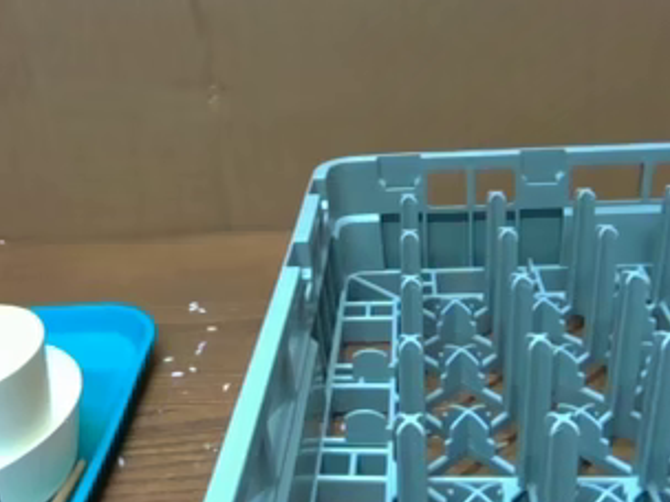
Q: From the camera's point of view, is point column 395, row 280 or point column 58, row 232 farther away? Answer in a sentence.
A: Comparing point column 58, row 232 with point column 395, row 280, the object at greater depth is point column 58, row 232.
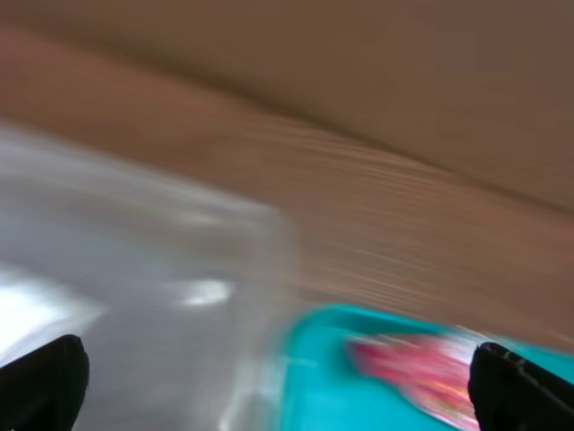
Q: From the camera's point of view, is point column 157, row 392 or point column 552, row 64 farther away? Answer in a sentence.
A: Comparing point column 552, row 64 with point column 157, row 392, the object at greater depth is point column 552, row 64.
